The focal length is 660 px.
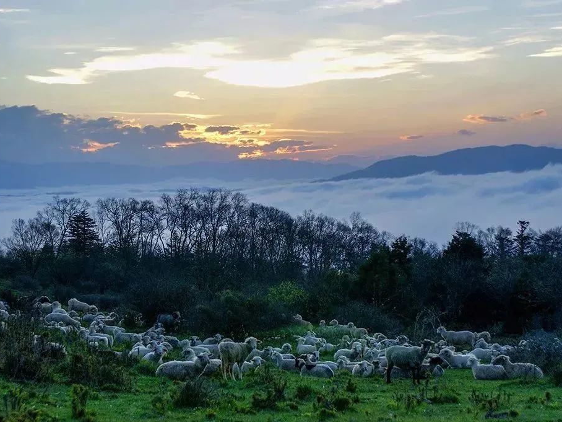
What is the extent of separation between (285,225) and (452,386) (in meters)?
57.3

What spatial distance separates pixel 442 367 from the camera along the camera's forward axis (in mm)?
23498

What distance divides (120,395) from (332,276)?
33739 millimetres

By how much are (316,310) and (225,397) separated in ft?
102

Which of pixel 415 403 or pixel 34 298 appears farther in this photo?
pixel 34 298

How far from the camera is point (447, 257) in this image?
53.3m

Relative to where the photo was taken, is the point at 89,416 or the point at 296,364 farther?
the point at 296,364

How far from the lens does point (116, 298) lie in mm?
47982

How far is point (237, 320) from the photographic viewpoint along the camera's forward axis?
107ft

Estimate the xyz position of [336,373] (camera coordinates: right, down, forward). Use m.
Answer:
(1.86, 5.46, 22.06)

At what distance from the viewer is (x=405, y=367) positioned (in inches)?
792

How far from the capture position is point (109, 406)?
14.8m

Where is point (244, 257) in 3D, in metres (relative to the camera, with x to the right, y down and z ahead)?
(-4.00, 5.05, 71.55)

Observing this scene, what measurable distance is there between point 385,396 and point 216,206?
202 feet

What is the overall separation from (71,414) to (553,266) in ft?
123

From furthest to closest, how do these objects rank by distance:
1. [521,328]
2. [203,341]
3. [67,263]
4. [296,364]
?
[67,263]
[521,328]
[203,341]
[296,364]

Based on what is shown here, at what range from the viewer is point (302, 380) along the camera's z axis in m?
19.7

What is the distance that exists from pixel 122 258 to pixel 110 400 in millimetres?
53480

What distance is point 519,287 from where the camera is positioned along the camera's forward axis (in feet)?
152

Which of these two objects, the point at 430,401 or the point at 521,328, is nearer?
the point at 430,401

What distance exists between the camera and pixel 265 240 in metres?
73.8

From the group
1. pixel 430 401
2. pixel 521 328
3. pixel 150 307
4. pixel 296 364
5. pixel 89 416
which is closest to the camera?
pixel 89 416

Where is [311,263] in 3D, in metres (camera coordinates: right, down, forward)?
(3.55, 6.02, 76.09)
